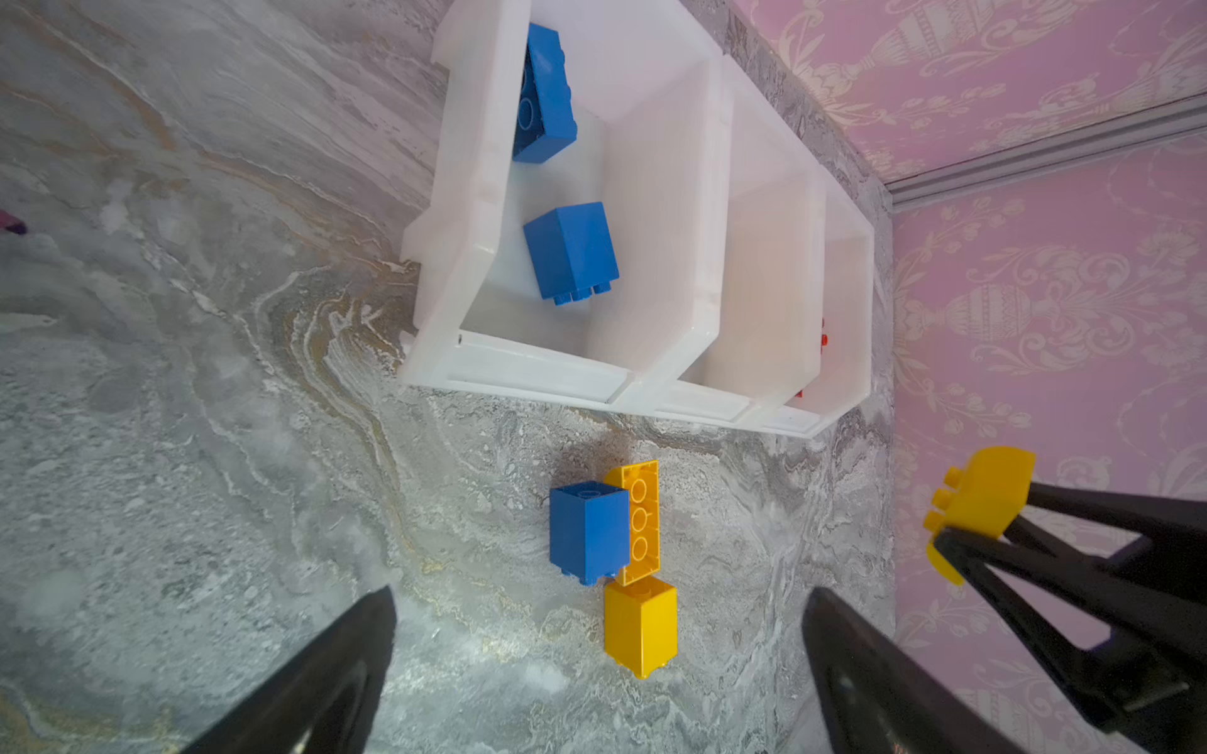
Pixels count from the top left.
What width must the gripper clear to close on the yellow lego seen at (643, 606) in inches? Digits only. 1.7
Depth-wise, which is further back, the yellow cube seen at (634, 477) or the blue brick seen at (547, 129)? yellow cube
